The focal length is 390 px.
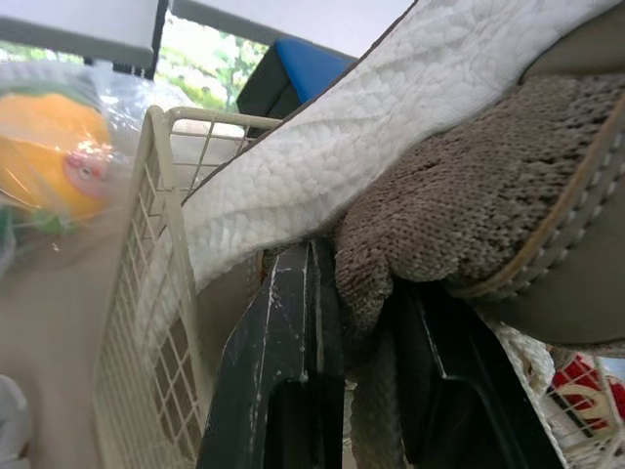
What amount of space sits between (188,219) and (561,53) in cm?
9.5

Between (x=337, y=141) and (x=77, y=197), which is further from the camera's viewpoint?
(x=77, y=197)

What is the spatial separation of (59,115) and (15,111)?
0.096 feet

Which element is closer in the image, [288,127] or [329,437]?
[329,437]

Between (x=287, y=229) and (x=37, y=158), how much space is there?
27.8cm

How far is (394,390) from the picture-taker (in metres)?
0.070

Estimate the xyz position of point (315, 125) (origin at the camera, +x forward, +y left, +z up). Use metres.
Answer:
(0.092, 0.000, 0.026)

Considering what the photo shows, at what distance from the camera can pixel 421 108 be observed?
7.7 cm

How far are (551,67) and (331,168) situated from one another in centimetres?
4.4

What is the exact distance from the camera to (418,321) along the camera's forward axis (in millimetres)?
63

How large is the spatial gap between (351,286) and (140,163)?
0.102 meters

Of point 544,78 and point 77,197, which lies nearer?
point 544,78

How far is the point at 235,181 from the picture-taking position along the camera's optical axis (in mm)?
101

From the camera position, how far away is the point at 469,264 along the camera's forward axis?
0.197 ft

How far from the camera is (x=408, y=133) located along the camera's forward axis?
77mm

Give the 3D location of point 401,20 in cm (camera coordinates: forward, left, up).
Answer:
(8.7, -1.9, 4.8)

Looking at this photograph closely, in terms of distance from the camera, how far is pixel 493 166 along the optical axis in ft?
0.198

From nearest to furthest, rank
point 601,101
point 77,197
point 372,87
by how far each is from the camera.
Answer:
point 601,101 → point 372,87 → point 77,197

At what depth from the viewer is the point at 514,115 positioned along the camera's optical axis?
0.063 meters

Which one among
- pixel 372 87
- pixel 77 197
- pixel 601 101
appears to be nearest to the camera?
pixel 601 101

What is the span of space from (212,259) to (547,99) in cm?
8.5

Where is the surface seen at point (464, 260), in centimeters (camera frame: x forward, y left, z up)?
(6.0, -2.3, -0.4)

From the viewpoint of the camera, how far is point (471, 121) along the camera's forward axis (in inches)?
2.76
